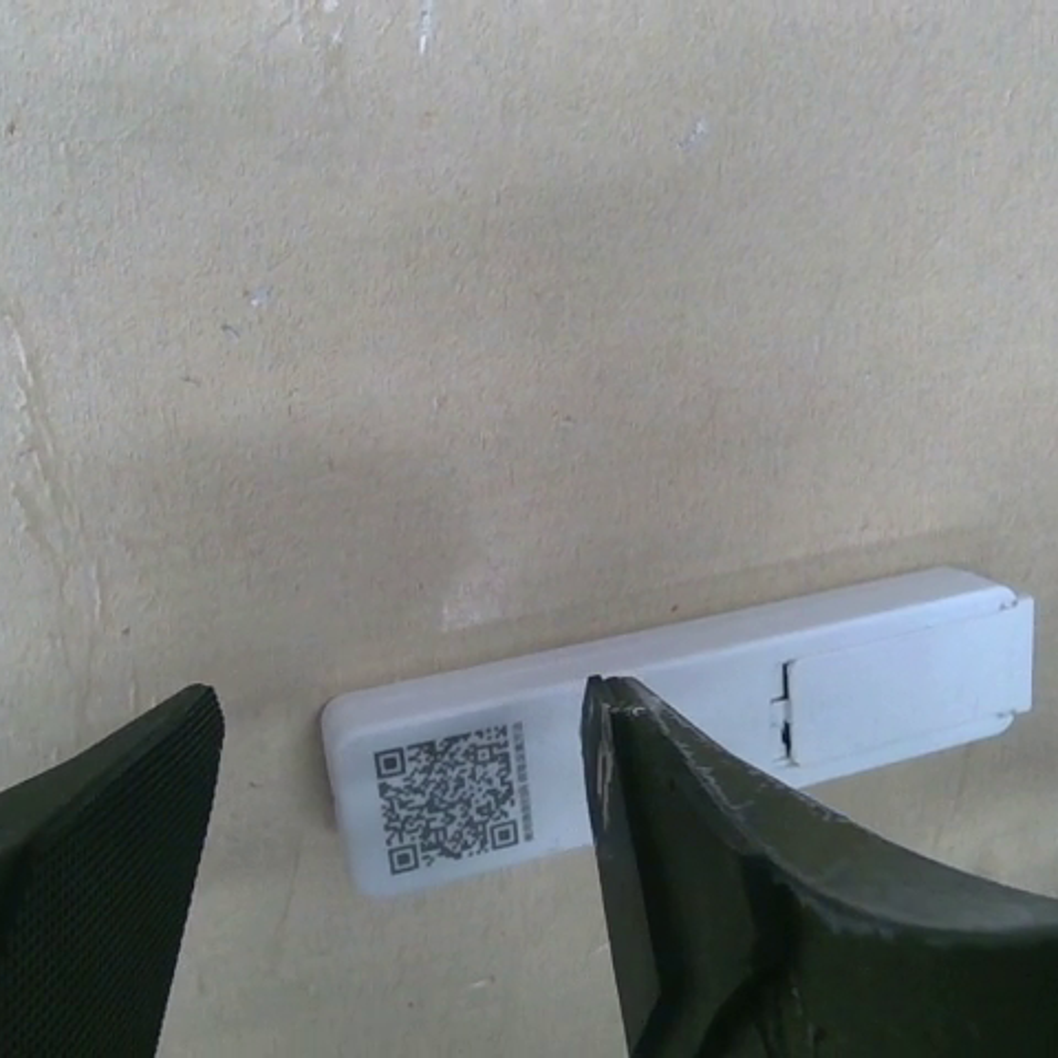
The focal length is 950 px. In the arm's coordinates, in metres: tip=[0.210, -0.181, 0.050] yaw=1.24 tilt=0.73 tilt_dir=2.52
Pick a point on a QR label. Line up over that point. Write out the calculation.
QR label: pixel (452, 781)
Spot straight below the gripper: (371, 630)
Error right in the image ~ 0.012 m
Error up in the image ~ -0.025 m
Image right, in the arm's axes = (cos(yaw), sin(yaw)) = (cos(1.24), sin(1.24)) = (0.325, 0.946)
Image up, in the arm's axes = (-sin(yaw), cos(yaw)) = (-0.946, 0.325)
Move = error right * image right + error up * image up = 0.012 * (0.325, 0.946) + (-0.025) * (-0.946, 0.325) = (0.028, 0.003) m
New position = tip + move = (0.210, -0.181) + (0.028, 0.003) = (0.238, -0.178) m
Distance to move = sqrt(0.028**2 + 0.003**2) = 0.028 m
Already lined up (within 0.02 m)? 0.028 >= 0.02, so no
